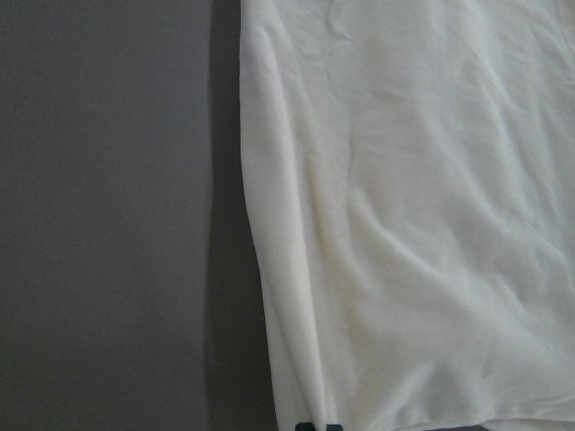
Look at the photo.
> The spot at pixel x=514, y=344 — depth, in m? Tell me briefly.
Measured from the camera, the spot at pixel x=514, y=344 is 0.211m away.
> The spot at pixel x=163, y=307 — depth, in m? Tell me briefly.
Measured from the camera, the spot at pixel x=163, y=307 is 0.176m away.
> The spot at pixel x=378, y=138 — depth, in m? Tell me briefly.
Measured from the camera, the spot at pixel x=378, y=138 is 0.216m away.
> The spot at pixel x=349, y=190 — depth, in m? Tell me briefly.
Measured from the camera, the spot at pixel x=349, y=190 is 0.206m away.
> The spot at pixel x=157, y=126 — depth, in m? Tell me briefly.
Measured from the camera, the spot at pixel x=157, y=126 is 0.190m away.
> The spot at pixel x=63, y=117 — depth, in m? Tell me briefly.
Measured from the camera, the spot at pixel x=63, y=117 is 0.177m away.
